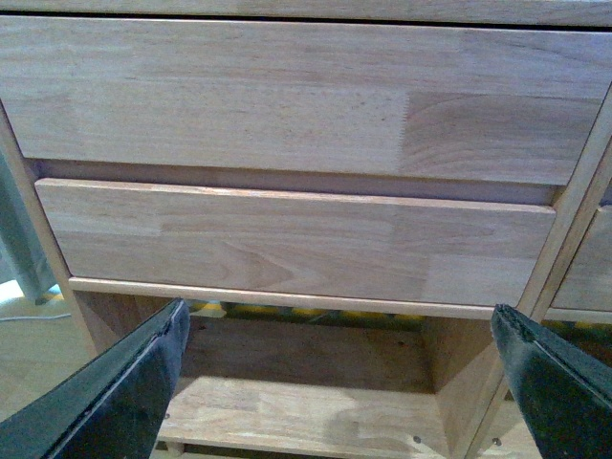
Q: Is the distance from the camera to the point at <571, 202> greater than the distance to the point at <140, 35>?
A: Yes.
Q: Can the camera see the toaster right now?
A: No.
